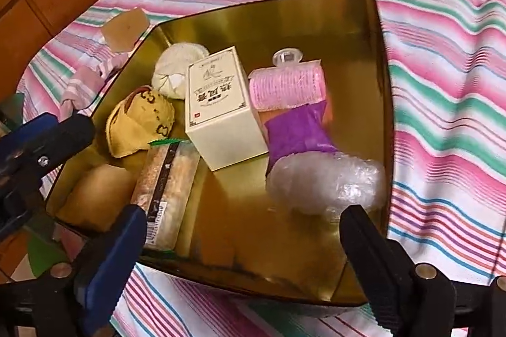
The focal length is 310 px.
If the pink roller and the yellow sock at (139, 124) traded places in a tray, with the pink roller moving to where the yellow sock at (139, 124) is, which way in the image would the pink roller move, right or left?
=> Left.
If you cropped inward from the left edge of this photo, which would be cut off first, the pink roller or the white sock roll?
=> The white sock roll.
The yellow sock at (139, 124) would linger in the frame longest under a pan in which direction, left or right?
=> Left.
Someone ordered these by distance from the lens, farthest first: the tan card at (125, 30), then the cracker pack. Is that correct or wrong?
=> Correct.
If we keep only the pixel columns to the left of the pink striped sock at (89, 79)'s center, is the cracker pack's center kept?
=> No.
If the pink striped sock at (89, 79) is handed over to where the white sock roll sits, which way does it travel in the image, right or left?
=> Right.
